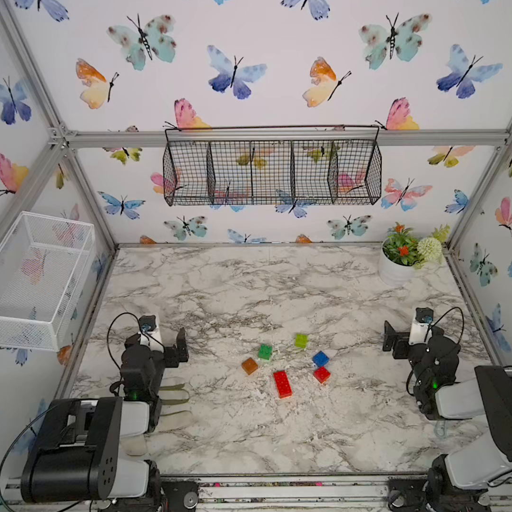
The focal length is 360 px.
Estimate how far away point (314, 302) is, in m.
1.081
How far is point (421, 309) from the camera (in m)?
0.809
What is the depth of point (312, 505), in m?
0.754
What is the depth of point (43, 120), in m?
0.895
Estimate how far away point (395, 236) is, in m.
1.022
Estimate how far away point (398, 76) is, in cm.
85.8
